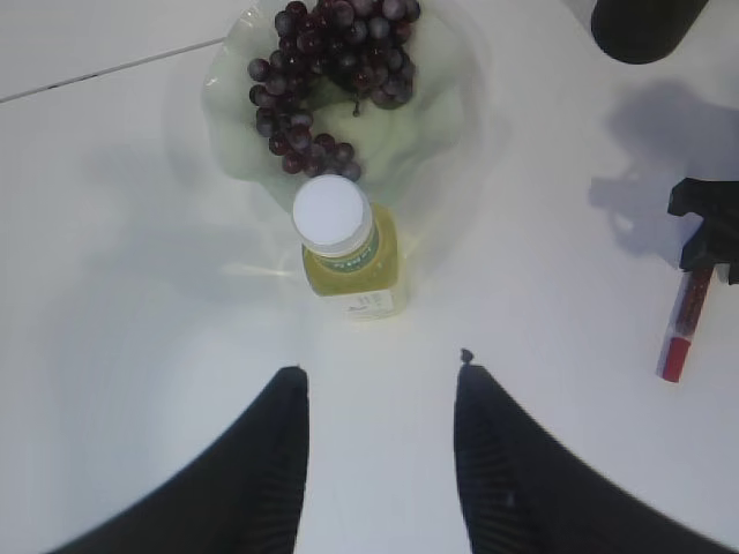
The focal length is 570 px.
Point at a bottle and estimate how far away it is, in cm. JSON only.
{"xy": [352, 262], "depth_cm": 31.9}
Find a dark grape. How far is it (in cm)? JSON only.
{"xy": [293, 162], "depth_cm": 48.9}
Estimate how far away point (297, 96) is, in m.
0.50
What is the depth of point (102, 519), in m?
0.47
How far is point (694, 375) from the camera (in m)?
0.44
